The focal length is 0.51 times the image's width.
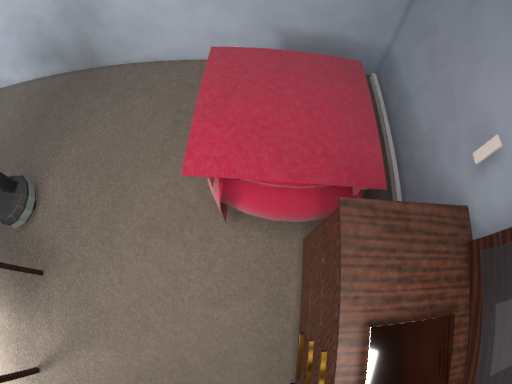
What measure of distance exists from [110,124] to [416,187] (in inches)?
122.85

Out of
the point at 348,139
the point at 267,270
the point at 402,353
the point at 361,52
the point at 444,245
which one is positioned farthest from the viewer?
the point at 361,52

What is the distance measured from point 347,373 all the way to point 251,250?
51.47 inches

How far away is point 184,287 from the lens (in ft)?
6.515

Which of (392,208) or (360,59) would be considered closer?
(392,208)

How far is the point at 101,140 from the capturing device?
8.028 feet

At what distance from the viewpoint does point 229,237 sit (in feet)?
7.031

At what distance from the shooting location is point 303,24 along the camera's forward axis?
231.2cm

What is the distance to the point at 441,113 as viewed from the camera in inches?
64.20

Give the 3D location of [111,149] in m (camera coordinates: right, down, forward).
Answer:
(-1.489, -0.438, 2.410)

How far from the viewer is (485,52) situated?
1.050 metres

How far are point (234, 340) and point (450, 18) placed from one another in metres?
3.052

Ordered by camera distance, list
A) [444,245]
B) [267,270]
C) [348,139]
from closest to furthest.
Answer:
1. [444,245]
2. [348,139]
3. [267,270]

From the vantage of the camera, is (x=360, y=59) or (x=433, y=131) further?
(x=360, y=59)

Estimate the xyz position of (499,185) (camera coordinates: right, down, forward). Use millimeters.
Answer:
(1405, -38, 1059)

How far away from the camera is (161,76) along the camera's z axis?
2.761m

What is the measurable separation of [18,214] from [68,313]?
3.747 feet

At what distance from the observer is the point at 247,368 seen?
69.58 inches

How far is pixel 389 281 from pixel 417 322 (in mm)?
247

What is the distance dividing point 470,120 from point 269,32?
2117 millimetres

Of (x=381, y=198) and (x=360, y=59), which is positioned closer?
(x=381, y=198)

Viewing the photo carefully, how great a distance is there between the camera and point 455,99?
4.733 ft

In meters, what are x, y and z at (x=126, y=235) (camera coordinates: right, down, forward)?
(-1.145, 0.385, 2.115)
